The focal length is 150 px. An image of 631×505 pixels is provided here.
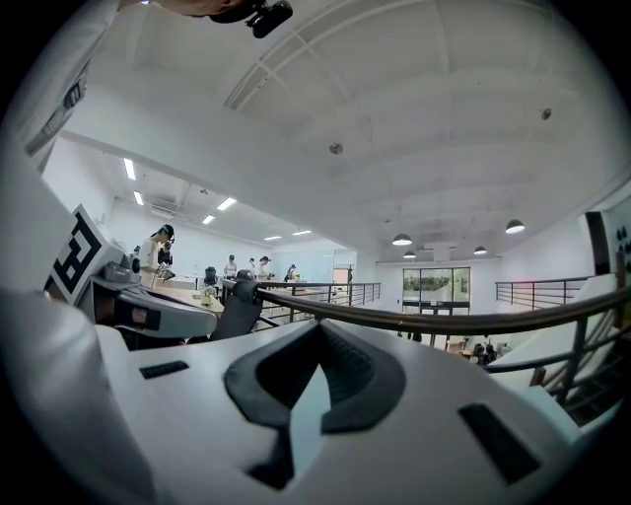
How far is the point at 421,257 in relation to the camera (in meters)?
5.957

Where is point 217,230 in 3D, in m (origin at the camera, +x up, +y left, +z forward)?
(0.753, 4.324, 5.487)

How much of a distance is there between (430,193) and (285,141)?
150.56 inches

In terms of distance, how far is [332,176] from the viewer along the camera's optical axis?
3.499 metres

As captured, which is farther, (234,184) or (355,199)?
(355,199)

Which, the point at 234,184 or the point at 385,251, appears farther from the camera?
the point at 385,251

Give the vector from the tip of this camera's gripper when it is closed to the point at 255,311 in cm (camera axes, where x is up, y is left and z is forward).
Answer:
(-38.1, 43.6, 82.3)

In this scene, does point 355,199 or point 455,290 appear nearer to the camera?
point 355,199

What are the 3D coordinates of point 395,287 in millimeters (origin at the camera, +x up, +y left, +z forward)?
(-1926, -3698, 6676)

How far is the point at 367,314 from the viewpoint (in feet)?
2.120

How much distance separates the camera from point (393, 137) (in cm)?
219.9

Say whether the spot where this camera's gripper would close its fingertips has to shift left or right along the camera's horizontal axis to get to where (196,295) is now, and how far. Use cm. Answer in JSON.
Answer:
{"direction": "left", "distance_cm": 151.3}

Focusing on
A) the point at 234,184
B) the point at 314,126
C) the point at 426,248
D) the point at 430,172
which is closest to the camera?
the point at 234,184

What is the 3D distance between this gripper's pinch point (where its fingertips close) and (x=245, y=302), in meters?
1.166

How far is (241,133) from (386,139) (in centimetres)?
251.5

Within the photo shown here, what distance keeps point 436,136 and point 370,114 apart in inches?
52.23

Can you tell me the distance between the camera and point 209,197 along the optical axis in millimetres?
4320

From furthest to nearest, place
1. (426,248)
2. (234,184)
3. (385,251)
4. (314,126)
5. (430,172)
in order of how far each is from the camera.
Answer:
(385,251), (426,248), (430,172), (314,126), (234,184)

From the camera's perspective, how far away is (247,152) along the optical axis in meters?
1.887

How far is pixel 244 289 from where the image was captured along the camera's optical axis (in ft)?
3.537

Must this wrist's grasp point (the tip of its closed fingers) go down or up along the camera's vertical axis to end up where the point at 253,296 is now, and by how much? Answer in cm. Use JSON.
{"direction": "down", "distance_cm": 29.7}

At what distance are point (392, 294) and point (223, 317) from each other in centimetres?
732.6

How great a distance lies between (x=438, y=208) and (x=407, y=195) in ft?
4.464

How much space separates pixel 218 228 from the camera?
5.506 m

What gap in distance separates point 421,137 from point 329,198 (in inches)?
93.92

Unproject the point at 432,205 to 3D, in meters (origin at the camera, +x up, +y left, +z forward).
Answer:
(1.315, -3.461, 3.855)

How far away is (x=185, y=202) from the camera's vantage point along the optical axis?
440.7cm
